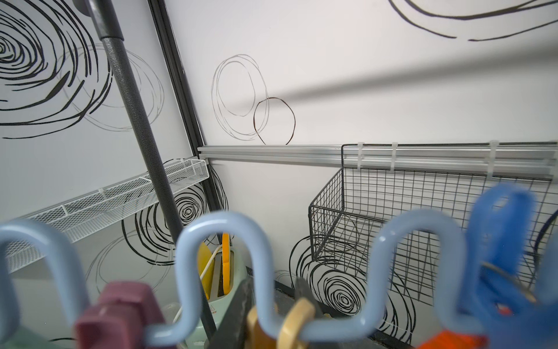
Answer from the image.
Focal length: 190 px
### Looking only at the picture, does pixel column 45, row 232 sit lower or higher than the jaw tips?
Pixel column 45, row 232 is higher in the picture.

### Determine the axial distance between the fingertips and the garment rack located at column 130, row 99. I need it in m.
Estimated 0.140 meters.

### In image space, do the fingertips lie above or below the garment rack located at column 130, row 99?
In the picture, the fingertips are below the garment rack located at column 130, row 99.

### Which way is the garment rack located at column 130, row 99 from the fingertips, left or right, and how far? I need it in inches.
Should be 5.7 inches left.

